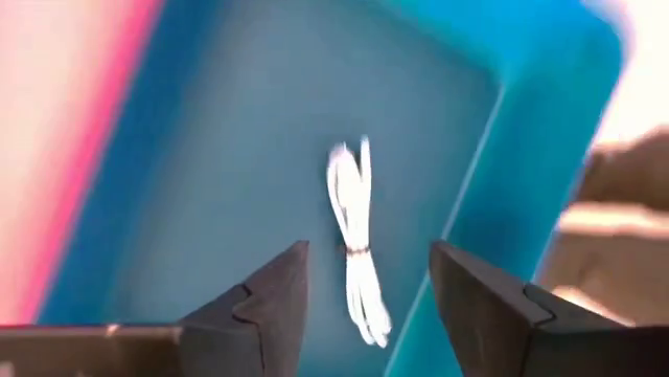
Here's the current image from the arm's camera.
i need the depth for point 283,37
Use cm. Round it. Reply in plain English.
18 cm from the camera.
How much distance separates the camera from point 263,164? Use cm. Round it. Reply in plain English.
18 cm or so.
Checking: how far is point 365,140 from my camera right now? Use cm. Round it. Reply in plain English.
I'd estimate 19 cm.
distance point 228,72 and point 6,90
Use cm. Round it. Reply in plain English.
I'd say 10 cm.
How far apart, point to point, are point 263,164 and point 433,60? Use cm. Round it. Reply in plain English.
I'd say 12 cm.
